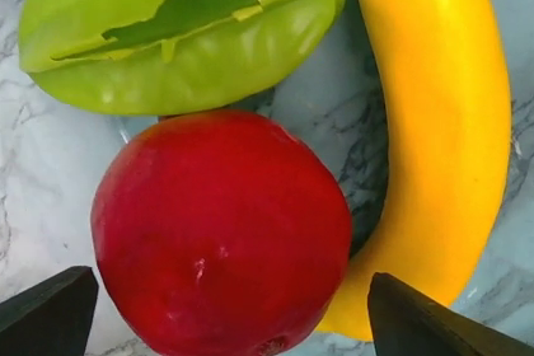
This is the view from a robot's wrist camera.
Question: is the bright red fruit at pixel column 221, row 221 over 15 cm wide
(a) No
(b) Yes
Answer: a

